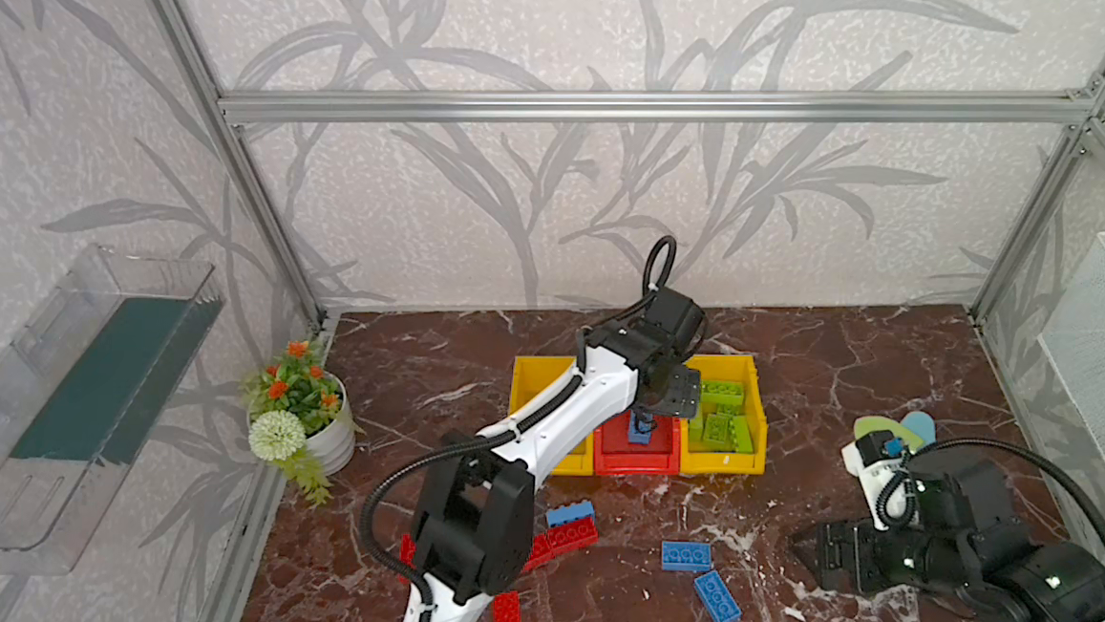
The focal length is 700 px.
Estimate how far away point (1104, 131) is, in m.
0.942
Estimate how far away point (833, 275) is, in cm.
122.6
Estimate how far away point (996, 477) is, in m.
0.557
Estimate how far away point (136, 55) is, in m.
0.830
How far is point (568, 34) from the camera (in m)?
0.906
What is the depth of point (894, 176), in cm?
107.3
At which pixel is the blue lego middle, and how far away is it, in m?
(690, 556), 0.925 m
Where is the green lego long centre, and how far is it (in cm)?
(725, 432), 103.3 cm
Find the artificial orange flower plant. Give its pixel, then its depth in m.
(292, 403), 0.924 m
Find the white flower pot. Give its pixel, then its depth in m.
(334, 442), 0.953 m
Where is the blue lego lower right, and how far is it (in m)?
(721, 603), 0.878 m
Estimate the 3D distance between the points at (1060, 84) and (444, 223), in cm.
91.3
